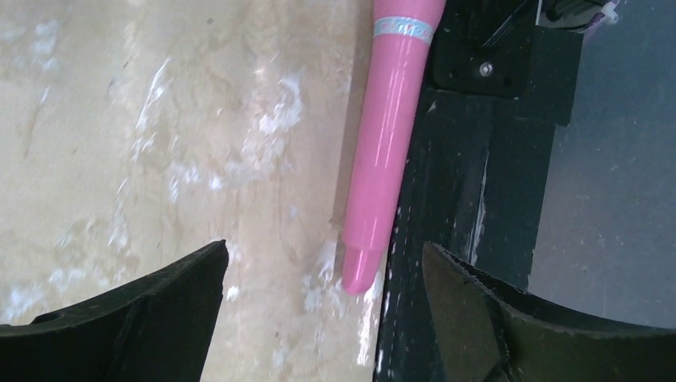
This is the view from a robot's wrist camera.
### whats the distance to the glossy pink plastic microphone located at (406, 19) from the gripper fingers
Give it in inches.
5.5 inches

